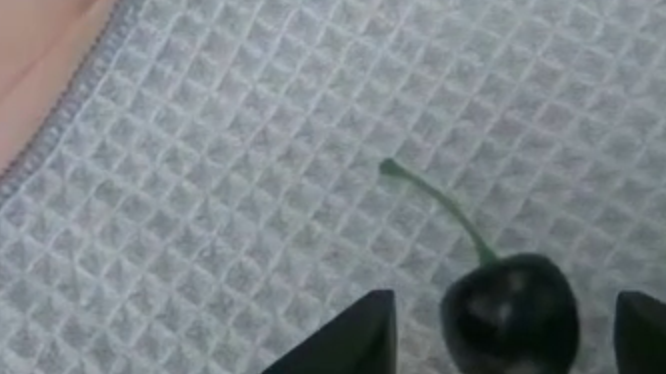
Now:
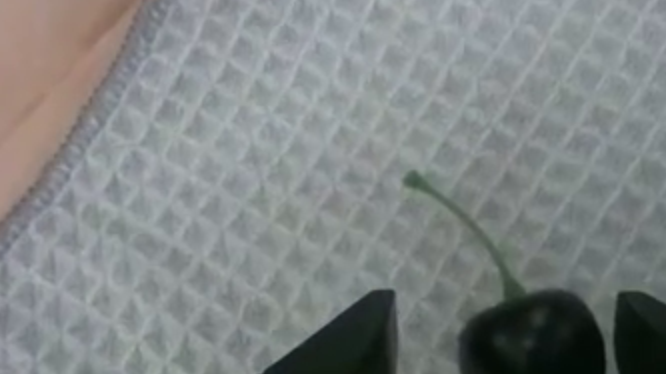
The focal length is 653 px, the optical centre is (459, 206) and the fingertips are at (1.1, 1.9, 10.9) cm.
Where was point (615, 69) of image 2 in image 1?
[590, 45]
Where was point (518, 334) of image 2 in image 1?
[495, 298]
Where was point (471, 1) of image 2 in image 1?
out of view
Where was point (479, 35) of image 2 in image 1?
[459, 8]
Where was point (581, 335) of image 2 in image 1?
[556, 299]
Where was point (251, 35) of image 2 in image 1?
[236, 3]
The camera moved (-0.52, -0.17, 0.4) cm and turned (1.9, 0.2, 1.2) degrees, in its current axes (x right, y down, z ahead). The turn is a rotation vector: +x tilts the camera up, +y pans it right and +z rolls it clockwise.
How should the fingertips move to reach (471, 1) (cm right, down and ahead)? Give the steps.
In image 1: out of view, so can't triangulate
Depth by eye ≈ 13.5 cm
Right of the camera = (x - centre x) · depth / focal length = (471 - 459) · 13.5 / 653 = 0.2 cm
Down from the camera = (y - centre y) · depth / focal length = (1 - 206) · 13.5 / 653 = -4.2 cm
Offset = (right, down, depth) - fingertips = (0.2, -4.2, 13.5) - (1.1, 1.9, 10.9) = (-0.9, -6.1, 2.6) cm
Is that point where the fingertips would close? no
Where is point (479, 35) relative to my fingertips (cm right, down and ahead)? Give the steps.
In image 1: (459, 8)
Lens distortion: small
Corrected for the turn = (459, 8) rotated by (-1.9, -0.2, -1.2) degrees = (453, 31)
Disparity in x = 453 - 479 = -26 px
Pixels from centre = 453 - 459 = -6 px
Depth = (focal length · move right - pixels from centre · move ahead) / disparity = (653 · (-0.52) - (-6) · 0.4) / (-26) = (-339.56 - (-2.4)) / (-26) = -337.16 / (-26) = 13.0 cm
Right of the camera = (x - centre x) · depth / focal length = (479 - 459) · 13.0 / 653 = 0.4 cm
Down from the camera = (y - centre y) · depth / focal length = (35 - 206) · 13.0 / 653 = -3.4 cm
Offset = (right, down, depth) - fingertips = (0.4, -3.4, 13.0) - (1.1, 1.9, 10.9) = (-0.7, -5.3, 2.1) cm
Is that point where the fingertips would close? no
